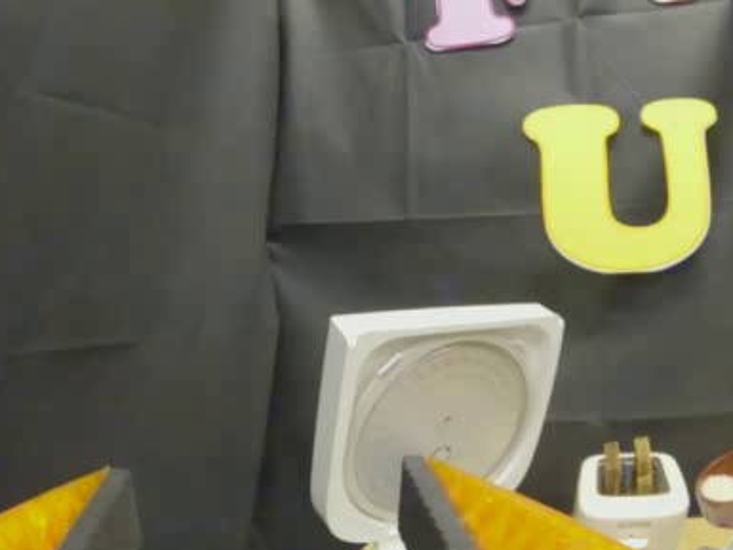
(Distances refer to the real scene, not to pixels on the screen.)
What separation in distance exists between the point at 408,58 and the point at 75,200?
0.739m

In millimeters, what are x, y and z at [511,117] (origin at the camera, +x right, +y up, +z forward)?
(276, 320, 1068)

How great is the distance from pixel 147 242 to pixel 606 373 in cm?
80.2

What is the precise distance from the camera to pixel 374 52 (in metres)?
1.199

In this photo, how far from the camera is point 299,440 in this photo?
1.160 metres

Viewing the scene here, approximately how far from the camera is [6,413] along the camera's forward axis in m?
0.686

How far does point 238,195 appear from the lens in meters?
1.157

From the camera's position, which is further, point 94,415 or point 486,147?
point 486,147

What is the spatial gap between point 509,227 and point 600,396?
0.372 metres

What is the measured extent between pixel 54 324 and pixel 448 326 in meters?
0.557

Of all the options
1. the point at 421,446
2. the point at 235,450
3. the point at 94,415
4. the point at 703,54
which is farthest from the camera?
the point at 235,450

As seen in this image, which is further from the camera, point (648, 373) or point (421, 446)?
point (648, 373)

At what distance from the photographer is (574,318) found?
998 millimetres

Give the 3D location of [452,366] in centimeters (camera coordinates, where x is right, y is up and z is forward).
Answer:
(8.0, -9.5, 54.9)

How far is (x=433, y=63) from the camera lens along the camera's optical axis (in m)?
1.143

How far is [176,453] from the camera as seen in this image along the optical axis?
3.212 feet

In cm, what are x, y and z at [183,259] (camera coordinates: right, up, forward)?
(-31.4, 2.7, 101.5)

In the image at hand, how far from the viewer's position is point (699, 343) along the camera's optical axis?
2.983 ft

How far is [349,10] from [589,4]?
534 mm

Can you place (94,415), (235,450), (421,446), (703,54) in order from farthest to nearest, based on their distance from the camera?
(235,450) → (703,54) → (94,415) → (421,446)

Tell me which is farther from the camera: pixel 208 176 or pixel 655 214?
pixel 208 176

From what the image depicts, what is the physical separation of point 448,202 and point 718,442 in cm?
69.9

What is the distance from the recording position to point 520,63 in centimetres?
106.8
